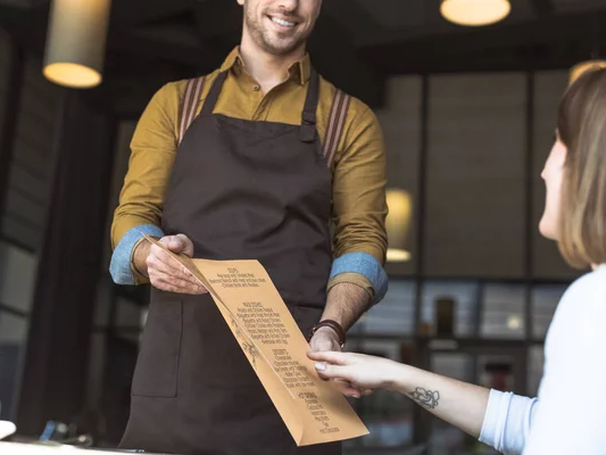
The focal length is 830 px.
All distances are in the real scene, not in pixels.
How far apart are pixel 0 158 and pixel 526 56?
482 centimetres

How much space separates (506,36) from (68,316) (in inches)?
165

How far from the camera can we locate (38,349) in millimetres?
6530

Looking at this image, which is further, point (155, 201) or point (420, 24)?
point (420, 24)

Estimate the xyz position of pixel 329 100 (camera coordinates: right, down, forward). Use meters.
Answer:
(0.05, -0.26, 1.72)

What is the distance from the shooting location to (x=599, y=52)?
690 cm

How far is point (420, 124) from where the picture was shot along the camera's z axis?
8.53m

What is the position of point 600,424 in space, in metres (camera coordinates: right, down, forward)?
(0.27, 0.18, 0.75)

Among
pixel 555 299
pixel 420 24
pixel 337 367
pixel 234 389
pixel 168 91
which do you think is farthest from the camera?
pixel 555 299

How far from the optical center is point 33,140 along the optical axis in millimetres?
6710

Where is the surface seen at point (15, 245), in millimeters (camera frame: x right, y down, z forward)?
(-2267, 139, 6577)

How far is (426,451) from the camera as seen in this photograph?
2.87m

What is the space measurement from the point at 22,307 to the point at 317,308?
5556 mm

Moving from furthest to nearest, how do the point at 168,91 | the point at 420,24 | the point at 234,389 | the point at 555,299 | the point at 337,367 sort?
1. the point at 555,299
2. the point at 420,24
3. the point at 168,91
4. the point at 234,389
5. the point at 337,367

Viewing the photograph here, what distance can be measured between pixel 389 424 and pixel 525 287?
75.3 inches

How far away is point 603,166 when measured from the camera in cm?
86

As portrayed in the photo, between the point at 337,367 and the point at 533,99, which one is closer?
the point at 337,367

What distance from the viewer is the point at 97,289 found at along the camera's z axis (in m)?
7.19

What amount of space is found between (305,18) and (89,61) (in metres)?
1.66

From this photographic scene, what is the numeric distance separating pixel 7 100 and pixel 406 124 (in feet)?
12.9

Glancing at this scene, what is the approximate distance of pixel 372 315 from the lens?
8387mm

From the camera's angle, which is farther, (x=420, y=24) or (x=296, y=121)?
(x=420, y=24)

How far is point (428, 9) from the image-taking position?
20.8ft
